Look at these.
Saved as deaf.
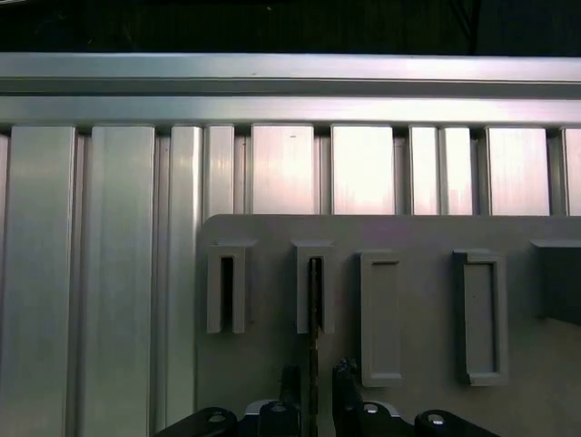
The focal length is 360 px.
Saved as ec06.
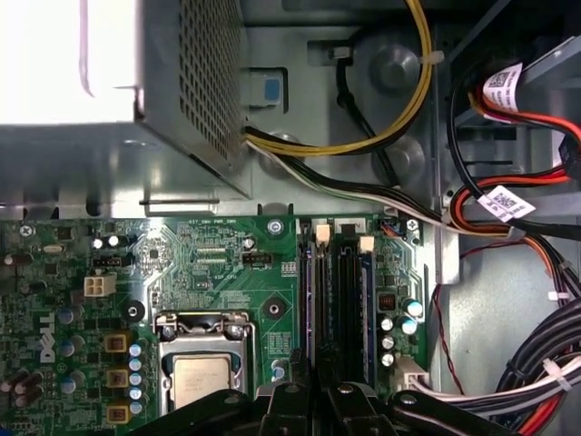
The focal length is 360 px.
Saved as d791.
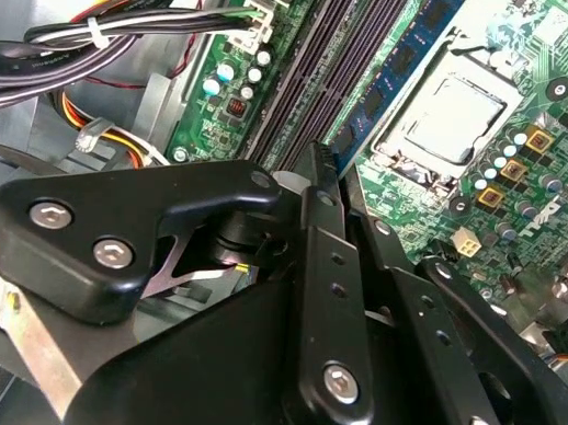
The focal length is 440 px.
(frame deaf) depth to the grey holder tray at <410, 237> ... 17.0 cm
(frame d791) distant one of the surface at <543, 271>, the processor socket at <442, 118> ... The surface at <543, 271>
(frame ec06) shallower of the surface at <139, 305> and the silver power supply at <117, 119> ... The silver power supply at <117, 119>
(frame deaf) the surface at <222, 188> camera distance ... 17.6 cm
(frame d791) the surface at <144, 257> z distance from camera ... 7.7 cm
